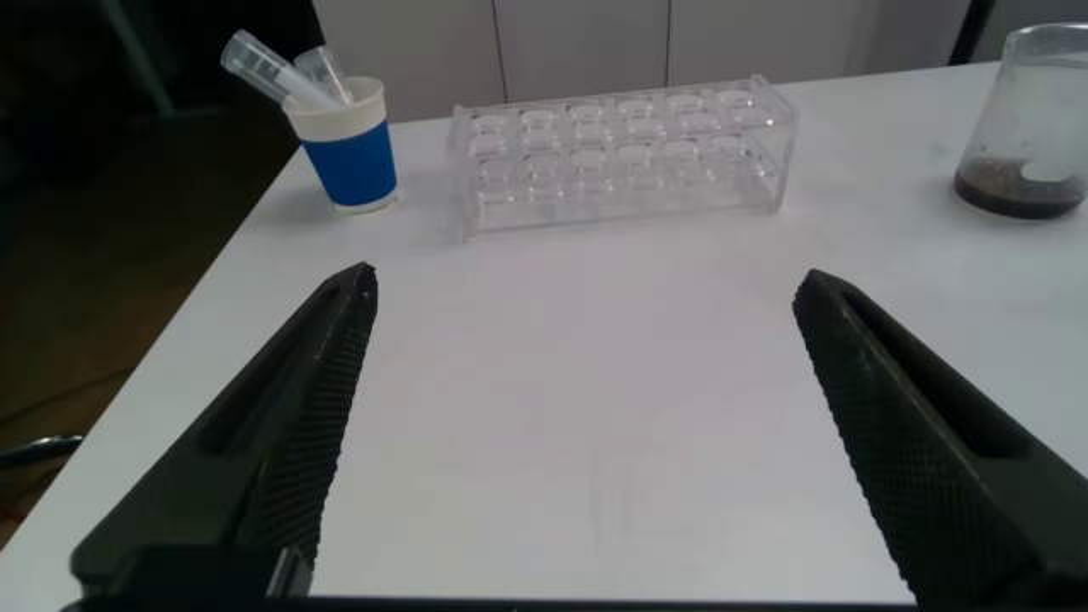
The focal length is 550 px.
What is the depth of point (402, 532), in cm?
24.5
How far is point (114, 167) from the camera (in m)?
2.589
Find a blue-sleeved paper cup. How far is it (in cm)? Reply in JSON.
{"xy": [345, 133], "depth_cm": 41.6}
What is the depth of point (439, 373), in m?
0.316
